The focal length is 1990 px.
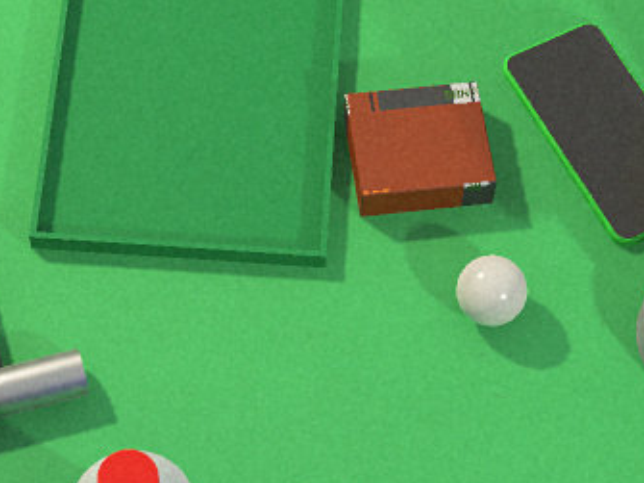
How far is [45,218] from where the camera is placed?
1.187m

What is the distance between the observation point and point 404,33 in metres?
1.260

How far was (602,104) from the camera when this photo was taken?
48.43 inches

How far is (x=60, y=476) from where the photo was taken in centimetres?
111.4

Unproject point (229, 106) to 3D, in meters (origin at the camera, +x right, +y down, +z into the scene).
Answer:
(-0.056, -0.082, 1.227)

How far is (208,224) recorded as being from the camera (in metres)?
1.189

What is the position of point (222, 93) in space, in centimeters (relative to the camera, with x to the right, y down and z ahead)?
(-6.1, -9.1, 123.2)

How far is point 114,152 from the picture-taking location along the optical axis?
121.0cm

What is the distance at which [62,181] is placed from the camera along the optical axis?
1199mm

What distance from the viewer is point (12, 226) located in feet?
3.896

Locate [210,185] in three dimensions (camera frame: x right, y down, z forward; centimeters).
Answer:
(-6.7, -3.3, 120.1)

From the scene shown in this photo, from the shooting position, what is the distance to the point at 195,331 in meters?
1.158
